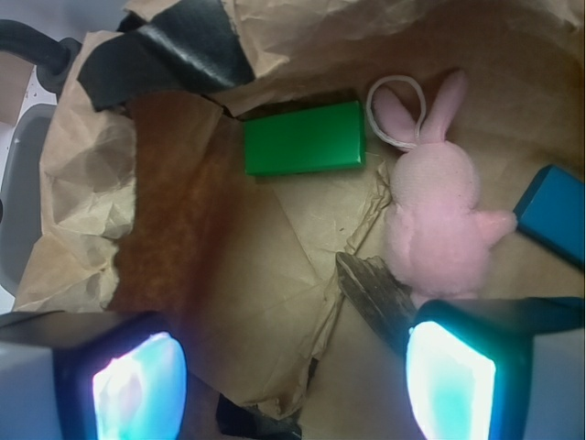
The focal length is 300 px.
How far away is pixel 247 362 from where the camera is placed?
0.165 meters

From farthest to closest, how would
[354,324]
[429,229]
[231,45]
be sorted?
[354,324]
[429,229]
[231,45]

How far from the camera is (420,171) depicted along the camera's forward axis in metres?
0.121

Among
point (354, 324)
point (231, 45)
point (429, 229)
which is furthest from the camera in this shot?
point (354, 324)

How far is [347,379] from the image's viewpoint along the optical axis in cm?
15.4

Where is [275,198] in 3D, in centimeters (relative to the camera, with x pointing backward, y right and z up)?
(-16.8, -0.2, 1.4)

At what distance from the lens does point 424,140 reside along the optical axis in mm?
123

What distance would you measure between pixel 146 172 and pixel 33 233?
0.276 m

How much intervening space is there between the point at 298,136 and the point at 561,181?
119mm

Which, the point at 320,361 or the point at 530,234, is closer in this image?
the point at 530,234

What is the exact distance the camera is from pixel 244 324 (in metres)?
0.168

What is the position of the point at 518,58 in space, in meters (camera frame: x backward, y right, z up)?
(-0.104, 0.091, 0.063)

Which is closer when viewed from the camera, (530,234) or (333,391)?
(530,234)

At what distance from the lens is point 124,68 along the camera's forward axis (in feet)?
0.213

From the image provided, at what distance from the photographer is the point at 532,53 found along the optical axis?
0.330ft

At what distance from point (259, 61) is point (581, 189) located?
14.5cm

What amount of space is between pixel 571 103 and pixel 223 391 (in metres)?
0.218

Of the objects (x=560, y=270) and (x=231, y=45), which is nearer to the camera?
(x=231, y=45)

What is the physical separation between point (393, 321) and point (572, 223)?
8.9cm

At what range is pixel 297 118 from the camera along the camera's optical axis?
0.478 ft

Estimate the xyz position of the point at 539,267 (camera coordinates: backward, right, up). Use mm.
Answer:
(-131, 122, -20)

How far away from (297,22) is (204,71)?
0.077ft

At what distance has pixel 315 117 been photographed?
0.142 meters
